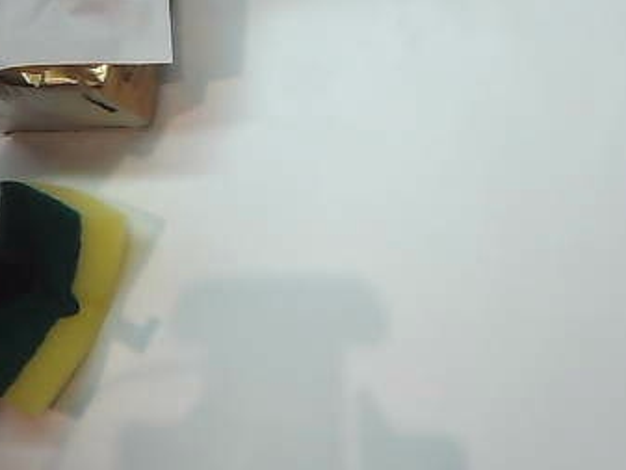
### For this image, determine the depth of the spot at pixel (x=582, y=162). (Unit: centimetres) Tell me briefly.
Approximately 32.3 centimeters.

### How far off is the spot at pixel (x=294, y=283) from whoever took this picture (centimetres)? Tell me briefly.
Roughly 36.7 centimeters.

### What's the camera depth reading for the spot at pixel (x=253, y=242) (centimetres)? Answer in a sentence.
Its depth is about 38.1 centimeters.

### Calculate the distance from the spot at pixel (x=299, y=140) to the spot at pixel (x=253, y=242). (Unit: centimetres) Answer in a sentence.
I get 5.1 centimeters.

### Would the spot at pixel (x=28, y=320) be farther from the viewpoint than the spot at pixel (x=409, y=259)?
Yes.

### Does the spot at pixel (x=299, y=140) lie beyond 20 centimeters of the camera?
Yes.

